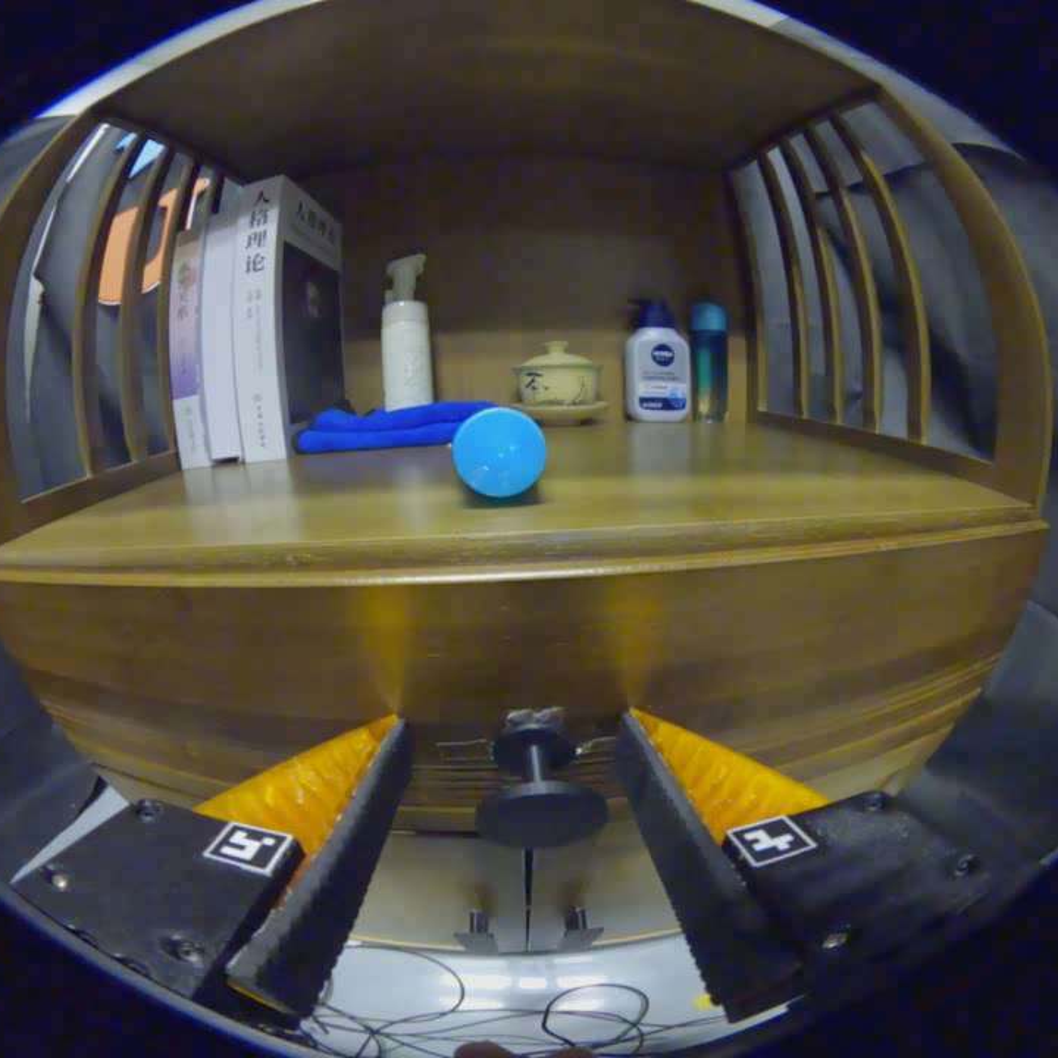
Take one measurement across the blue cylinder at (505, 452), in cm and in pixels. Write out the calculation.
True size ≈ 3.1 cm
Opposite edges: (451, 452), (545, 452)
Size in pixels = 545 - 451 = 94 px
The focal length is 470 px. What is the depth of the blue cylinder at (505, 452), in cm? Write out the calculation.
Distance = focal length · true size / size in pixels = 470 · 3.1 / 94 = 15.5 cm
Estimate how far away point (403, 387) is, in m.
0.40
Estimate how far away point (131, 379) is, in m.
0.24
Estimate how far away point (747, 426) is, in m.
0.39
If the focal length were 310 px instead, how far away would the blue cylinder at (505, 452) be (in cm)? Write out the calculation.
Distance = focal length · true size / size in pixels = 310 · 3.1 / 94 = 10.2 cm
